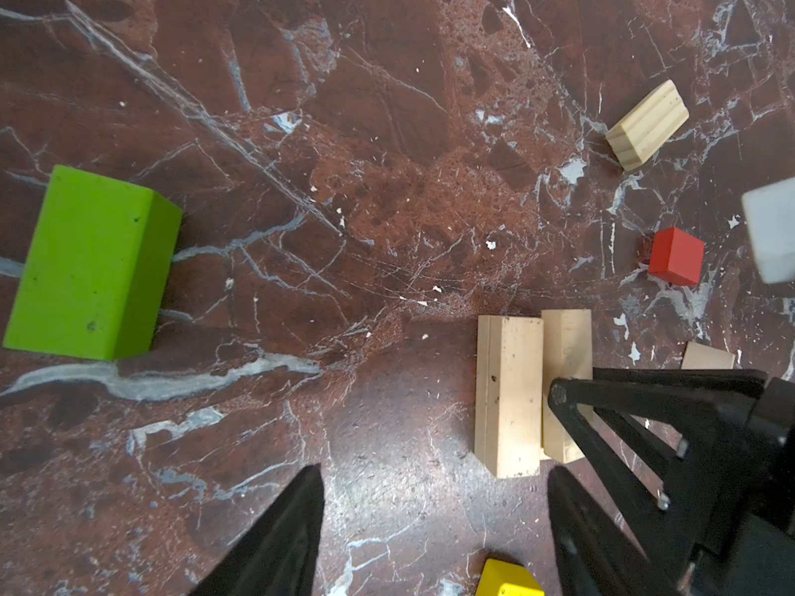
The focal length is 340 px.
Going by the picture, should the lime-green bar be shifted right or left to make it more off-centre?

left

Counting sideways only, which of the red cube at pixel (677, 249) or the lime-green bar sits farther from the right side of the frame?

the lime-green bar

A cursor meant for the yellow cube at pixel (506, 574) was placed on the red cube at pixel (677, 249) by mistake. Which direction, as seen in this photo, corrects it: left or right?

left

With one ping from a sonar on the camera, would it pick up the echo off the yellow cube at pixel (506, 574) before the one off the lime-green bar?

no

If a second camera were placed far out along the first camera's view direction, facing back at it, which object would it see as closer, the lime-green bar or the yellow cube at pixel (506, 574)?

the yellow cube

